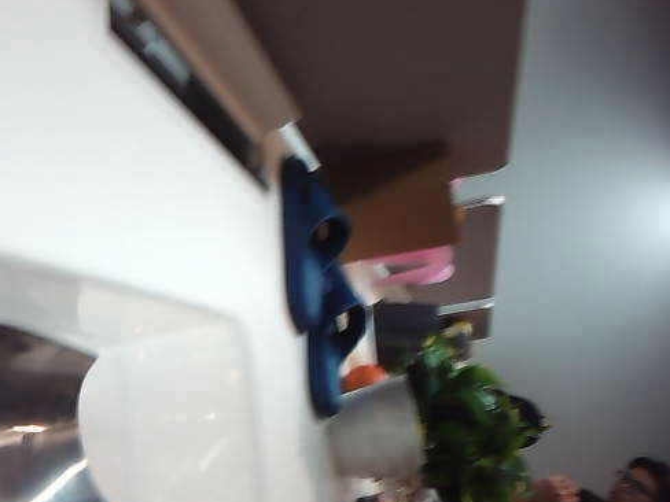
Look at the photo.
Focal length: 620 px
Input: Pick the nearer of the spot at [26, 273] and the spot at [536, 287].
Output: spot at [26, 273]
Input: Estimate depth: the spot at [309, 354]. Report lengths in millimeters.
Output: 799
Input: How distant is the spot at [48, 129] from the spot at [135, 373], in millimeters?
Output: 164
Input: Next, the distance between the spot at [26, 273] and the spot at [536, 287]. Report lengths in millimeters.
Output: 2811
